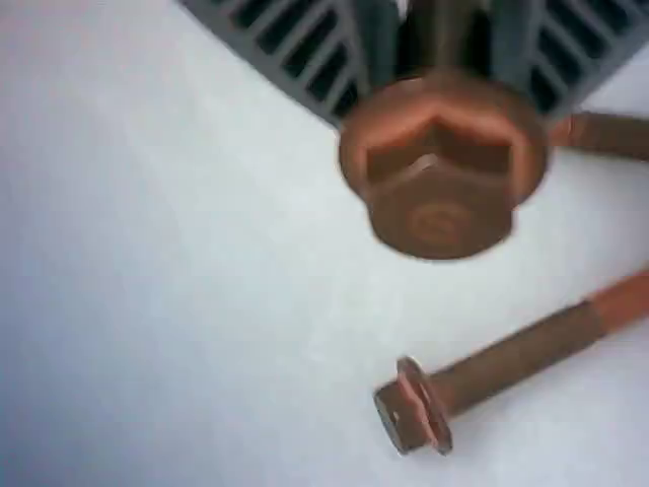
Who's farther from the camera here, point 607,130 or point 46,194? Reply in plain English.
The farther one is point 46,194.

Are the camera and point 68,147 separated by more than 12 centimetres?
Yes.

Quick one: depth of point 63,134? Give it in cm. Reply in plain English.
I'd say 22.0 centimetres.

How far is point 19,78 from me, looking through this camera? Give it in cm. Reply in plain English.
21.3 centimetres or so.

